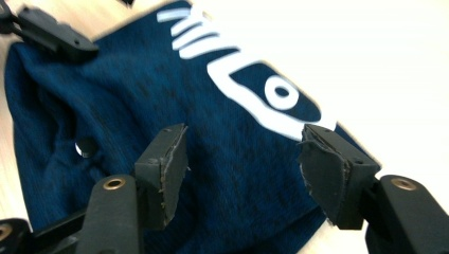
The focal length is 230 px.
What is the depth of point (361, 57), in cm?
20.6
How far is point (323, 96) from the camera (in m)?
0.186
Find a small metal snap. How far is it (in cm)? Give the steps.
Pixel: (84, 146)
Edge pixels: (79, 154), (93, 140)
Size in pixels = √((93 − 79)² + (154 − 140)²) = 20 px
Actual size ≈ 1.1 cm
Distance = focal length × actual size ÷ size in pixels = 230 × 1.1 ÷ 20 = 12.7 cm
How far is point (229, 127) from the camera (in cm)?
14.8
